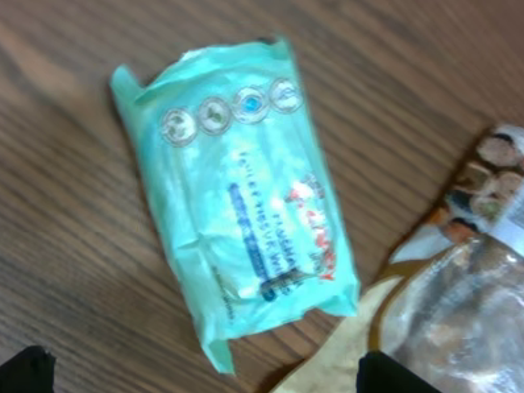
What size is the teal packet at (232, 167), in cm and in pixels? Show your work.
Actual span ≈ 11.6 cm
Edges: (195, 51), (283, 323)
Apparent span = sqrt((283 - 195)^2 + (323 - 51)^2) = 286 px
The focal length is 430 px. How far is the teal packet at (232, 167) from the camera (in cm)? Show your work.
Distance = focal length * actual span / apparent span = 430 * 11.6 / 286 = 17.4 cm
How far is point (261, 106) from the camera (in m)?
0.167
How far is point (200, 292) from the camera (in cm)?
16.8
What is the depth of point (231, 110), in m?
0.164
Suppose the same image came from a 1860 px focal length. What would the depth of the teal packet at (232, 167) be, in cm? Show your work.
Distance = focal length * actual span / apparent span = 1860 * 11.6 / 286 = 75.4 cm
